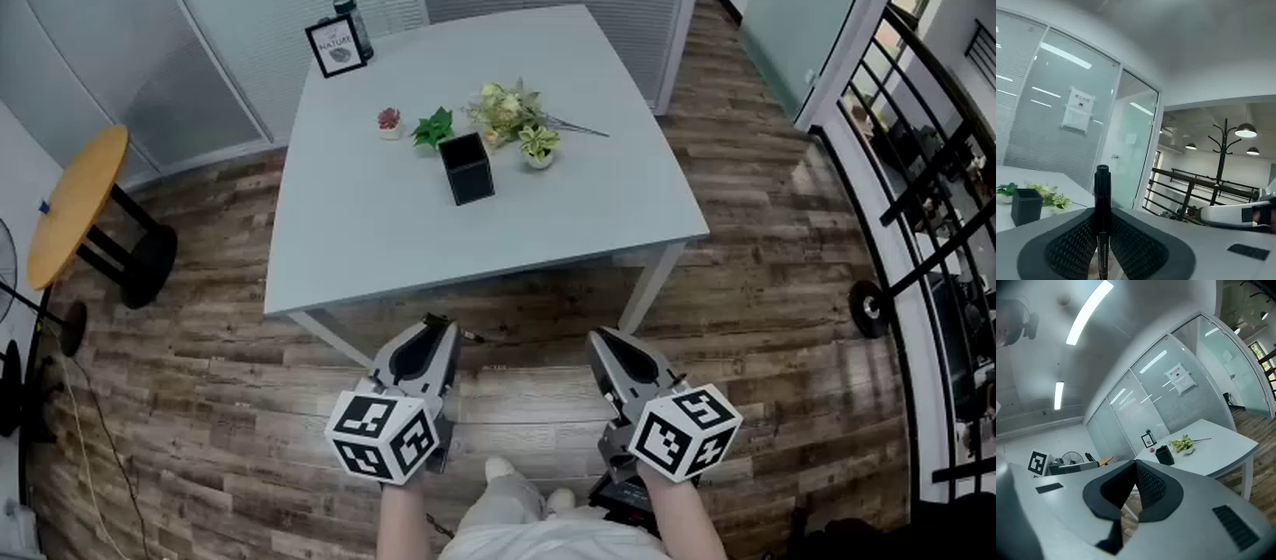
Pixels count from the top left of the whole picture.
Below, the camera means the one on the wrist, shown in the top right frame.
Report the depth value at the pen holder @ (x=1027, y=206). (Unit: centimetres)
32.6 centimetres
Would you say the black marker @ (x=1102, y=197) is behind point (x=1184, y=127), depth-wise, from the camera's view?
No
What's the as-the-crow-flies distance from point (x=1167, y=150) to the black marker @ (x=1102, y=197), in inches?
149.1 inches
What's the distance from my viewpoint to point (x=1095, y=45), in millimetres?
1567 millimetres
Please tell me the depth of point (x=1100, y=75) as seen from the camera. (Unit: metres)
1.667 metres
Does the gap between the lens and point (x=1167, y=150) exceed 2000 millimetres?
Yes
